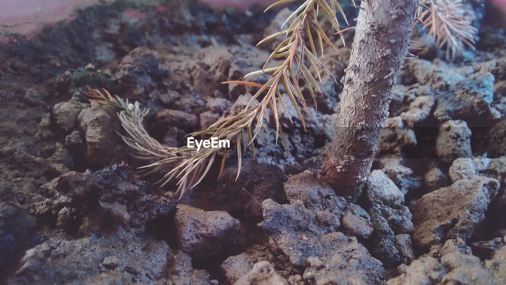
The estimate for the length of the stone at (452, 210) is 4 cm.
